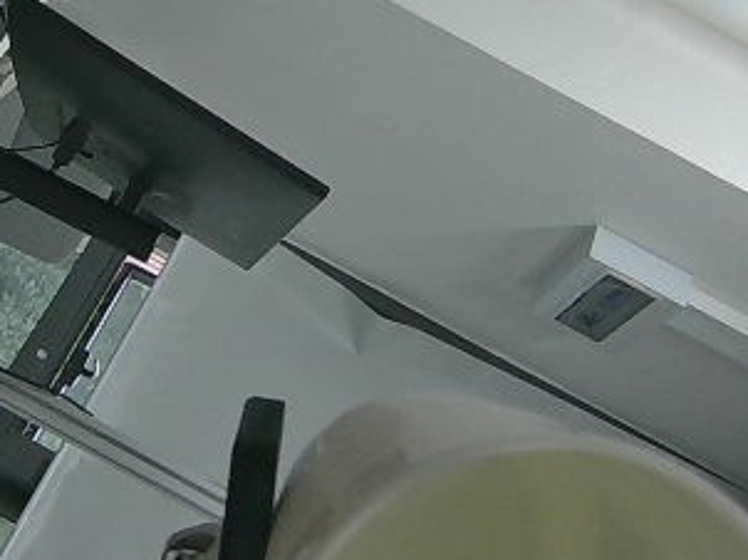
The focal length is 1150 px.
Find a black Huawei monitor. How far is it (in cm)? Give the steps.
Pixel: (187, 167)
Endpoints: (13, 58), (286, 234)
Apparent size = √((286 − 13)² + (234 − 58)²) = 325 px
Real size ≈ 31.6 cm
Distance from the camera = focal length × real size ÷ apparent size = 1150 × 31.6 ÷ 325 = 111.8 cm
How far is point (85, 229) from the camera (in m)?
1.188
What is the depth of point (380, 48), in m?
2.458
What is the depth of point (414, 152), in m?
2.644
